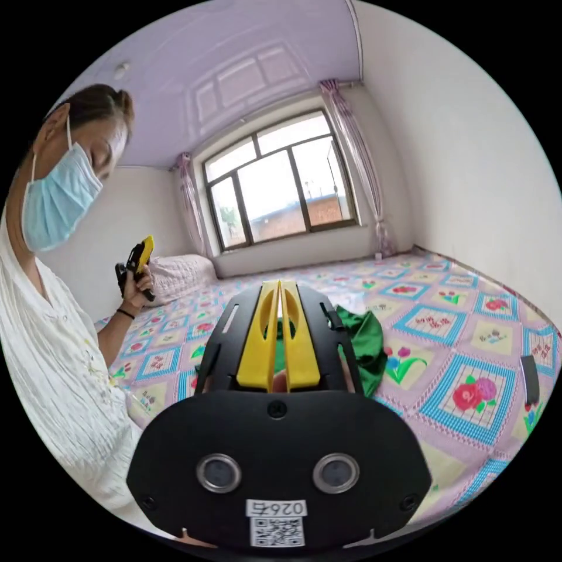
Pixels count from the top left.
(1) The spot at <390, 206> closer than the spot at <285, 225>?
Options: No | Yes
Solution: Yes
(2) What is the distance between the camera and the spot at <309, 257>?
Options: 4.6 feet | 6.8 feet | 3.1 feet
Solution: 6.8 feet
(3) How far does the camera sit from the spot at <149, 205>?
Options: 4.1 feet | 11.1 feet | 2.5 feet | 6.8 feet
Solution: 6.8 feet
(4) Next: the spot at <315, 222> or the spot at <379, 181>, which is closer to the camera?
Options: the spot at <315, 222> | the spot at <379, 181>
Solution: the spot at <379, 181>
